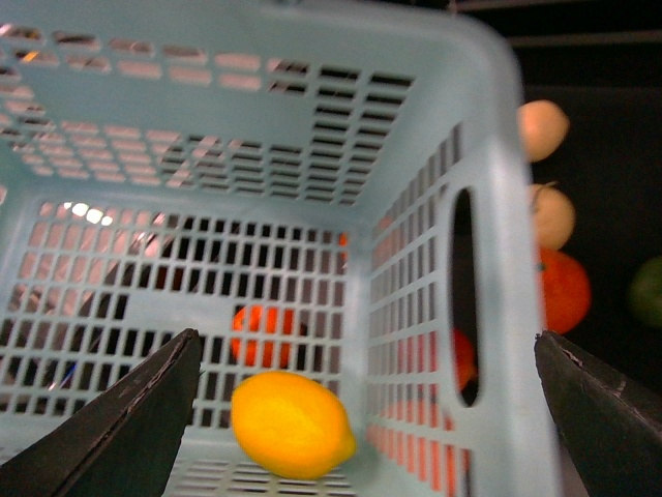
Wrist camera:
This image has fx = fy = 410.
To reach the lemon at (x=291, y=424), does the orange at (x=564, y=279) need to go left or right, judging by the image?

left

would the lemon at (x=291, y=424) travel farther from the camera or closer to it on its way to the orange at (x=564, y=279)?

farther

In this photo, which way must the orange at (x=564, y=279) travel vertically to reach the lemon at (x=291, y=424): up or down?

down

